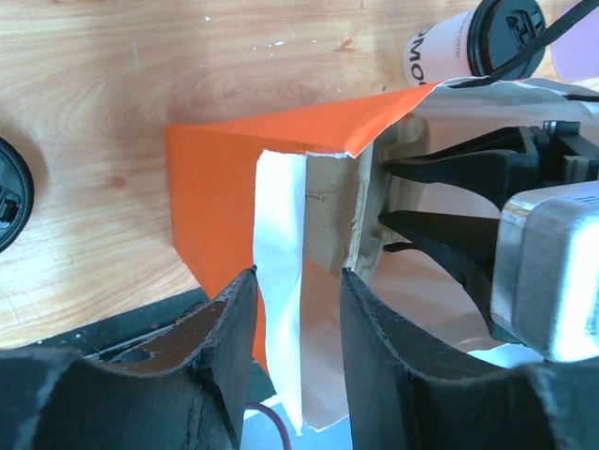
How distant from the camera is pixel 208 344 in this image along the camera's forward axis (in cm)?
7.9

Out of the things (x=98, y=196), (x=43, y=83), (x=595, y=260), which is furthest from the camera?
(x=98, y=196)

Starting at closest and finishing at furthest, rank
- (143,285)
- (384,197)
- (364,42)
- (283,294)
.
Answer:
(283,294) < (384,197) < (143,285) < (364,42)

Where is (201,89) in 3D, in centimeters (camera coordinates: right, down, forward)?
(-8.7, -12.1, 36.2)

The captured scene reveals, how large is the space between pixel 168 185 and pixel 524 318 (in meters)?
0.318

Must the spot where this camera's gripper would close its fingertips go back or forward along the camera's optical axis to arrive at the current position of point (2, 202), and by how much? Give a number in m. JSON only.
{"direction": "forward", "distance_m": 0.123}

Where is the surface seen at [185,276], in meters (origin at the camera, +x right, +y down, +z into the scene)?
(-0.109, 0.049, 0.388)

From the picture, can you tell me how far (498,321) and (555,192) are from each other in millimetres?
41

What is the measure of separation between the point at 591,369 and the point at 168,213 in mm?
366

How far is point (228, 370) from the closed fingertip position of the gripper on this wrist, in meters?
0.066

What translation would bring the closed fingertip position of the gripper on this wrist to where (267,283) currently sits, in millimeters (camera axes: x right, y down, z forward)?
(-11, 2, -6)

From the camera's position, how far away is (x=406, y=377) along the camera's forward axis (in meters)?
0.059

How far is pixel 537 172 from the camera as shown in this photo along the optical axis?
14.7 centimetres

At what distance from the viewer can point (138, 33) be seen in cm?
33.0

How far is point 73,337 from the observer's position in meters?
0.356

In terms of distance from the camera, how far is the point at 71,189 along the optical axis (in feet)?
1.079

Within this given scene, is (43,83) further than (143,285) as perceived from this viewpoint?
No

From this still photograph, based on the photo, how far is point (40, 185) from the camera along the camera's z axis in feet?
1.045

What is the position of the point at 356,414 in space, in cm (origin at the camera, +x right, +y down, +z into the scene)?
(1.4, 4.8, 10.2)

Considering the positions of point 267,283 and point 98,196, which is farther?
point 98,196

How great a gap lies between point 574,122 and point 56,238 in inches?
14.50

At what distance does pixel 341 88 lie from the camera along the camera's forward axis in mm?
428

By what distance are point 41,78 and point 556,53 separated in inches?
25.45

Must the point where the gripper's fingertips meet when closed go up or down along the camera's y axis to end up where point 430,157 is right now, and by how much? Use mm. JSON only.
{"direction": "up", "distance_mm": 59}

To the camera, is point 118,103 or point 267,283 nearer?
point 267,283

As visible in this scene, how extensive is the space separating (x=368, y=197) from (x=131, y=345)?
27.2cm

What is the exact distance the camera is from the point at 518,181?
151 millimetres
